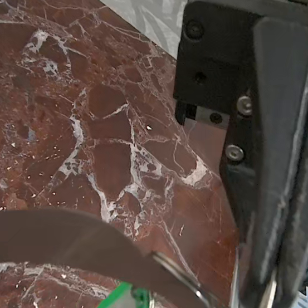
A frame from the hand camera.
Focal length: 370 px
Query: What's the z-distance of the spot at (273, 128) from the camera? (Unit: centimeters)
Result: 10.6 cm
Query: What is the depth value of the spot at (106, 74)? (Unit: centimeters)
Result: 56.6 cm
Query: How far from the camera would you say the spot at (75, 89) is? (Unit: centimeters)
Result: 51.6 cm
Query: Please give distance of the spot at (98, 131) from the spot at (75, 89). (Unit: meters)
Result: 0.067 m
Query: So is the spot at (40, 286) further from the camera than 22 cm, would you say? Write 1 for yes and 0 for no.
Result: 1
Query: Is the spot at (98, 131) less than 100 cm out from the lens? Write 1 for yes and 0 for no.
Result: 1
